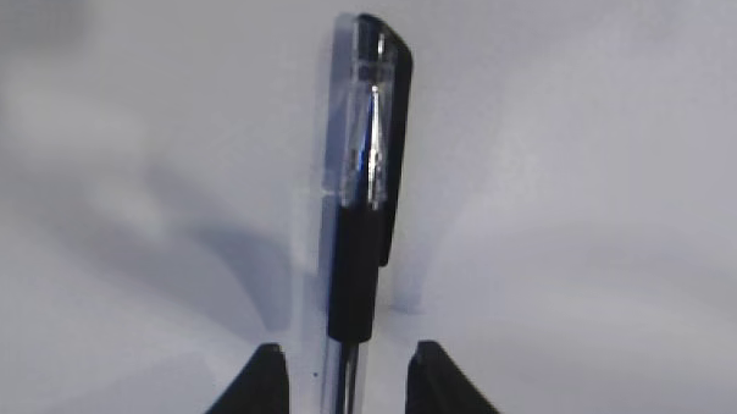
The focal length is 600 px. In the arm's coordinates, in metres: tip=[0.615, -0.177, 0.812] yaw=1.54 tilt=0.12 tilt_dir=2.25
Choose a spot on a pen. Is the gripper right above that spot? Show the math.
Pen: at (361, 246)
Spot straight below the gripper: (339, 332)
Gap right in the picture ≈ 0.005 m
Gap up in the picture ≈ 0.019 m
Picture right, in the arm's axes = (cos(yaw), sin(yaw)) = (cos(1.54), sin(1.54)) = (0.031, 1.000)
Picture up, in the arm's axes = (-sin(yaw), cos(yaw)) = (-1.000, 0.031)
Move = gap right · picture right + gap up · picture up = 0.005 · (0.031, 1.000) + 0.019 · (-1.000, 0.031) = (-0.019, 0.006) m
New position = tip + move = (0.615, -0.177) + (-0.019, 0.006) = (0.596, -0.171) m
Distance to move = √((-0.019)² + 0.006²) = 0.01992 m
Lined up (within 0.02 m)? 0.01992 < 0.02, so yes
